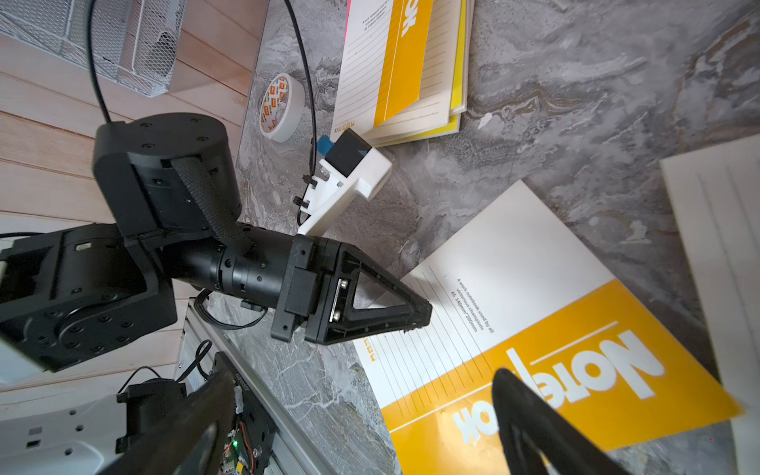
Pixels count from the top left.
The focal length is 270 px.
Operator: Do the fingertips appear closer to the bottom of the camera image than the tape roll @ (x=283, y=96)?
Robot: Yes.
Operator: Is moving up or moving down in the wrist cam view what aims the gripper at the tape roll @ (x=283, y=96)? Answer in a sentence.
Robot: From the wrist cam's viewpoint, getting the tool on the tape roll @ (x=283, y=96) means going up.
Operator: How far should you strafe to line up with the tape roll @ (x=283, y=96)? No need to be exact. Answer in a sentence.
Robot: To be in line with the tape roll @ (x=283, y=96), the fingertips should slide 13 cm left.
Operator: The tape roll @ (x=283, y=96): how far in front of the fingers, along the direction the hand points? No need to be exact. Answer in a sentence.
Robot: The along-axis distance from the fingertips to the tape roll @ (x=283, y=96) works out to 38 cm.
